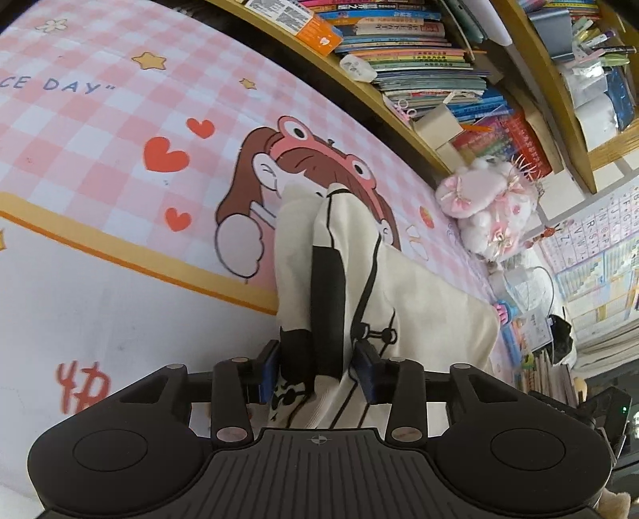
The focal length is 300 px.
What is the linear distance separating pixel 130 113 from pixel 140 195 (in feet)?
0.245

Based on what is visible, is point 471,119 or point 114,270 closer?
point 114,270

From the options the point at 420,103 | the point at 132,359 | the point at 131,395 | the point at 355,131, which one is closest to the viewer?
the point at 131,395

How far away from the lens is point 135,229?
0.450 ft

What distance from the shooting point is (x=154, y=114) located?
0.556ft

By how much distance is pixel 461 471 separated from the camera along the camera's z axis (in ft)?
0.149

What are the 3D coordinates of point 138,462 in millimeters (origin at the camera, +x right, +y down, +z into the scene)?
(-38, 39, 44)

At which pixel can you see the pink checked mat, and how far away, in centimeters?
(99,132), 13.6 centimeters

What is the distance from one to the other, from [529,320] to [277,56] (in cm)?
67.4

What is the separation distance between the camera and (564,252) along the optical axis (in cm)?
102.7

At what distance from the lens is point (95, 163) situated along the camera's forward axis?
129mm

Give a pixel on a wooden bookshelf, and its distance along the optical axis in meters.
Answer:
[376,100], 0.396 meters

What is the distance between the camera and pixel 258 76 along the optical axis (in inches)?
11.03

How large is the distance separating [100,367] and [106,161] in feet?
0.387

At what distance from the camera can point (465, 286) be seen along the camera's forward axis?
41.7 centimetres

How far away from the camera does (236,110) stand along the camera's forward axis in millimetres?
230

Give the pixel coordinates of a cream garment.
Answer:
(419, 303)

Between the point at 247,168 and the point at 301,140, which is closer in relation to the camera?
the point at 247,168

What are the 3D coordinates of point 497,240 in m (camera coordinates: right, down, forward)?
(0.325, -0.063, 0.473)

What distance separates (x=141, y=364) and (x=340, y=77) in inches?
16.57
